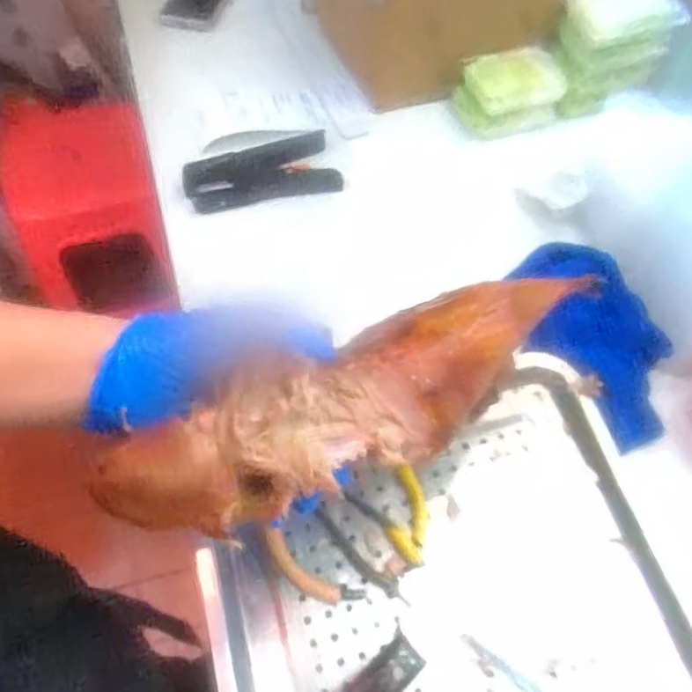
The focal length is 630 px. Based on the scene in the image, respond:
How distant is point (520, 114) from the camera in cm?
71.9

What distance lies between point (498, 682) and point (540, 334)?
0.284 metres

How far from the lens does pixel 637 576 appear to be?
1.532 feet

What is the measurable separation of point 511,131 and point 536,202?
11.9 cm

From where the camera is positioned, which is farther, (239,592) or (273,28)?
(273,28)

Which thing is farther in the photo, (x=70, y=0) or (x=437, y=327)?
(x=70, y=0)

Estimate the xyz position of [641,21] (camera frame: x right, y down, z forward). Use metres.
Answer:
(0.308, -0.338, 0.651)

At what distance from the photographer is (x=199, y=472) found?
0.946 feet

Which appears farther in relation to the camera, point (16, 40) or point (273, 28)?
point (16, 40)

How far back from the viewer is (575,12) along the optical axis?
679 mm

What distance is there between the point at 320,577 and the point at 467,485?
139mm

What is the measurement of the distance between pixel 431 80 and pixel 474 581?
576 millimetres

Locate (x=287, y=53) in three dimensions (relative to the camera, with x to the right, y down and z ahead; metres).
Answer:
(-0.080, -0.401, 0.857)

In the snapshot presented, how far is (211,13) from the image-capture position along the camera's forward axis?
35.28 inches

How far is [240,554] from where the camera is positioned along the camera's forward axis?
474mm

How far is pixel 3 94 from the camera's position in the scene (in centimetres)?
129.9

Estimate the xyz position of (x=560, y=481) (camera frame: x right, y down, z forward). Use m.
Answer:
(0.174, 0.110, 0.508)

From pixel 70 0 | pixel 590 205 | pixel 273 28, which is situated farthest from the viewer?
pixel 70 0

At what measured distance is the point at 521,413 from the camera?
0.541 metres

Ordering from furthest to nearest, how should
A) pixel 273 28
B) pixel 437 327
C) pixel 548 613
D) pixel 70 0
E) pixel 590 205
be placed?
1. pixel 70 0
2. pixel 273 28
3. pixel 590 205
4. pixel 548 613
5. pixel 437 327

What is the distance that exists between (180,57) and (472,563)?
2.607ft

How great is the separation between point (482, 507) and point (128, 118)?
1005mm

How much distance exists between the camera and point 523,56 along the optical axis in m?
0.703
